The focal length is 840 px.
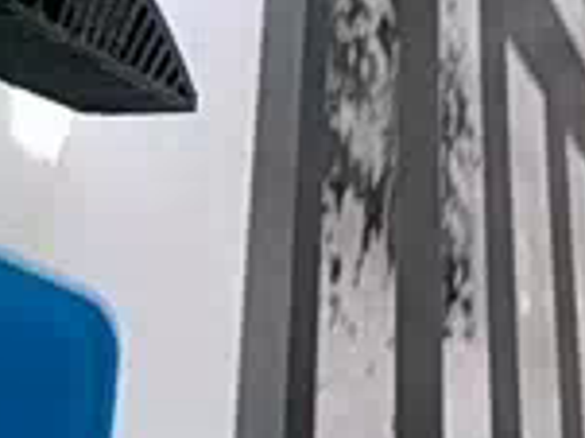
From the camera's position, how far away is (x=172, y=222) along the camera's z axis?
1.823 feet

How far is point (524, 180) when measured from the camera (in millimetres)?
3759

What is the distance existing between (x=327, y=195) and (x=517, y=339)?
1416 millimetres

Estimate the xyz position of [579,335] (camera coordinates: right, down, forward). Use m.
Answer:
(1.456, 0.587, 4.097)

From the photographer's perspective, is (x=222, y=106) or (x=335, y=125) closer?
(x=222, y=106)

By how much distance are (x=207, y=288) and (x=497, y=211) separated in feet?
9.592

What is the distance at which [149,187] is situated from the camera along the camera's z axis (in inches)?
21.47

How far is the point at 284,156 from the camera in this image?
82.30 inches

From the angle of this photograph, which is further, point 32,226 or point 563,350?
point 563,350

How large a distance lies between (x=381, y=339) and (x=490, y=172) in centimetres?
127.9

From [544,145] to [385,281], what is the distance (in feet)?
6.963

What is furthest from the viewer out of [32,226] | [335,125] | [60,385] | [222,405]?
[335,125]

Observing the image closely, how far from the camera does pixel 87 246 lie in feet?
1.624

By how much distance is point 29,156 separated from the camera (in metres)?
0.477

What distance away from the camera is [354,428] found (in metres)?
2.106

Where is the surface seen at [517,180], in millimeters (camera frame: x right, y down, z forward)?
(988, -178, 3641)

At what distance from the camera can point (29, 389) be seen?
37.9cm

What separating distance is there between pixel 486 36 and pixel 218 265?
10.775 feet

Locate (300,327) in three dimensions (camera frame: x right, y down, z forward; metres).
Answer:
(0.023, 0.254, 1.996)

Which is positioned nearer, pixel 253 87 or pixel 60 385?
pixel 60 385

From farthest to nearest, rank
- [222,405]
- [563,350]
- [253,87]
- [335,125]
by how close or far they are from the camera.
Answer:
[563,350]
[335,125]
[253,87]
[222,405]

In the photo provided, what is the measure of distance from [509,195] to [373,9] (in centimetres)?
120.2

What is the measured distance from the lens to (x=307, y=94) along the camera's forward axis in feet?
7.323
